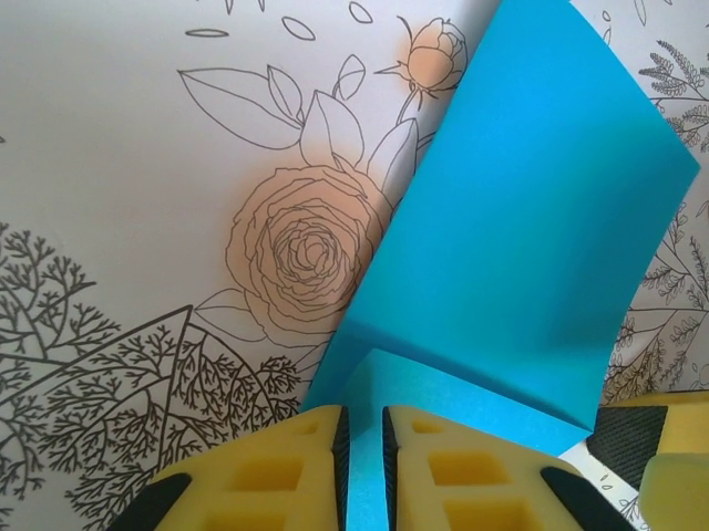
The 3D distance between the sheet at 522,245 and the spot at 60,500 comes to 12 cm.
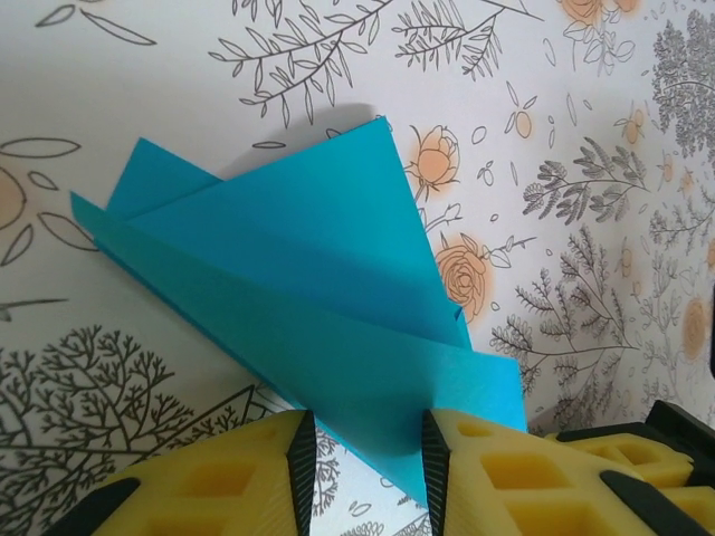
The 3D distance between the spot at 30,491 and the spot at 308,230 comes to 7 cm.
